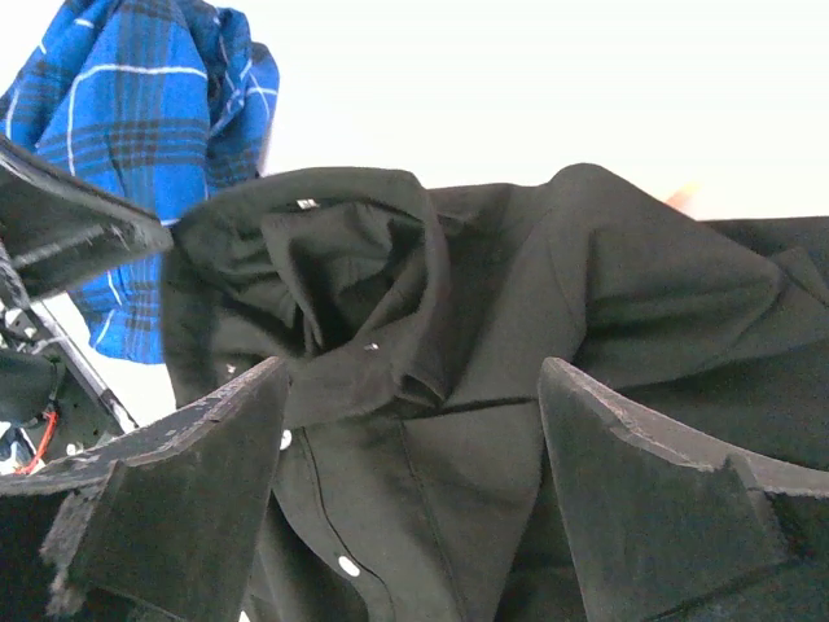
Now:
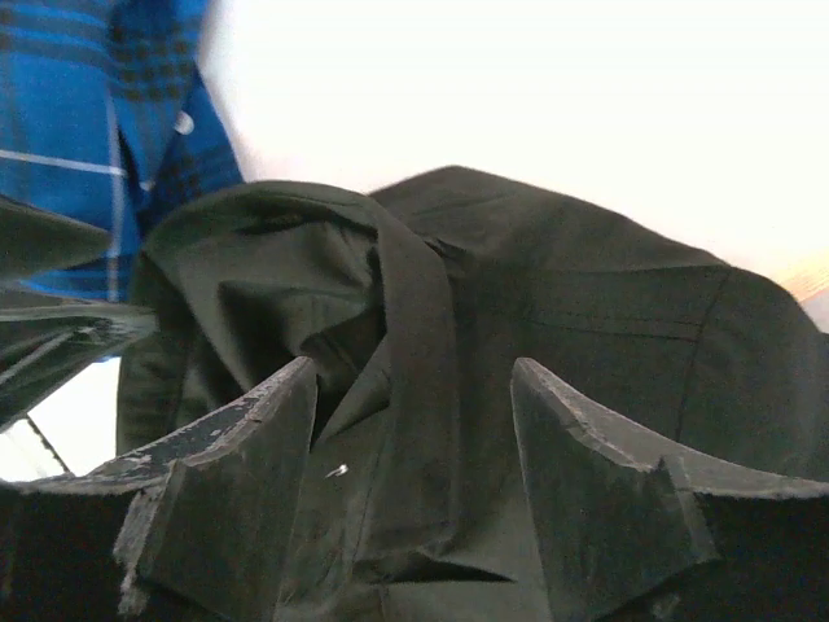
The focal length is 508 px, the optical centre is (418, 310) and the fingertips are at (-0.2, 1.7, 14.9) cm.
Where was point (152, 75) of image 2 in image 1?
[231, 173]
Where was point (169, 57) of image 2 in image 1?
[241, 161]
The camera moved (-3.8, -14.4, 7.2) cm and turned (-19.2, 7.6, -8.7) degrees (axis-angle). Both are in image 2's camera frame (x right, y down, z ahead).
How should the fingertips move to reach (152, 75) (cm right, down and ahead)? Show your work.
Match in image 1: (231, 173)
Lens distortion: small
Without the rotation = (231, 173) rotated by (19.2, -7.6, 8.7) degrees = (150, -96)
Shift in y = -96 − 75 = -171 px
Pixels from centre = -96 − 310 = -406 px
Depth = (focal length × move down − pixels from centre × move ahead) / shift = (508 × (-14.4) − (-406) × 7.2) / (-171) = (-7315.2 − (-2923.2)) / (-171) = -4392 / (-171) = 25.7 cm
Right of the camera ≈ -13.7 cm
Down from the camera ≈ -12.1 cm
Offset = (right, down, depth) − fingertips = (-13.7, -12.1, 25.7) − (-0.2, 1.7, 14.9) = (-13.5, -13.8, 10.8) cm
Between the fingers? no
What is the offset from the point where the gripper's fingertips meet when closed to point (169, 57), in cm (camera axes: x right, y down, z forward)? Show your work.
Match in image 1: (241, 161)
Lens distortion: small
Without the rotation = (241, 161) rotated by (19.2, -7.6, 8.7) degrees = (163, -111)
Shift in y = -111 − 57 = -168 px
Pixels from centre = -111 − 310 = -421 px
Depth = (focal length × move down − pixels from centre × move ahead) / shift = (508 × (-14.4) − (-421) × 7.2) / (-168) = (-7315.2 − (-3031.2)) / (-168) = -4284 / (-168) = 25.5 cm
Right of the camera ≈ -12.7 cm
Down from the camera ≈ -12.9 cm
Offset = (right, down, depth) − fingertips = (-12.7, -12.9, 25.5) − (-0.2, 1.7, 14.9) = (-12.5, -14.6, 10.6) cm
Between the fingers? no
